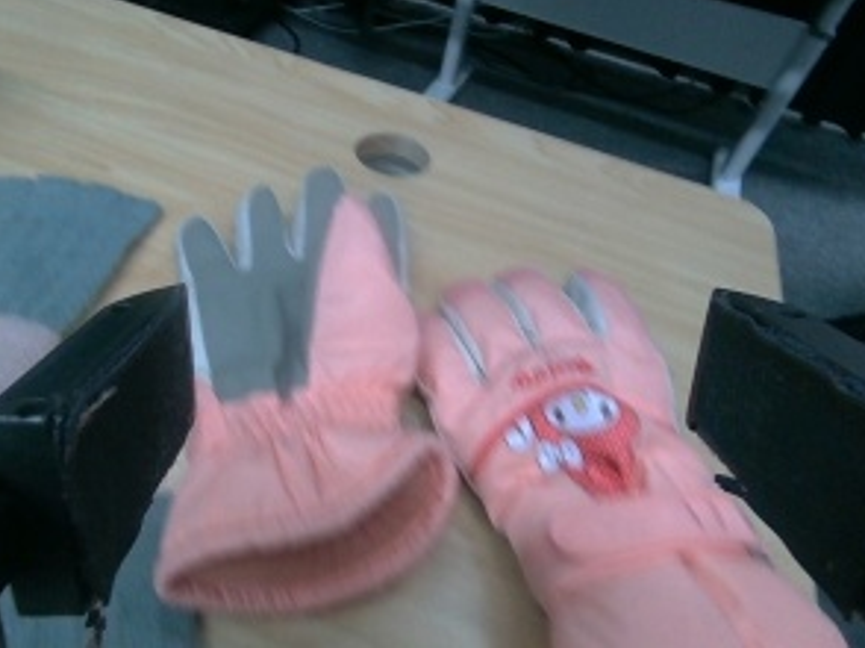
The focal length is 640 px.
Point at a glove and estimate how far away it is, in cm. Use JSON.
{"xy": [651, 572], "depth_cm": 19.3}
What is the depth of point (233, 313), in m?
0.267
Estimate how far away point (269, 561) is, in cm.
20.8
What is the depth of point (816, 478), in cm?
7.1
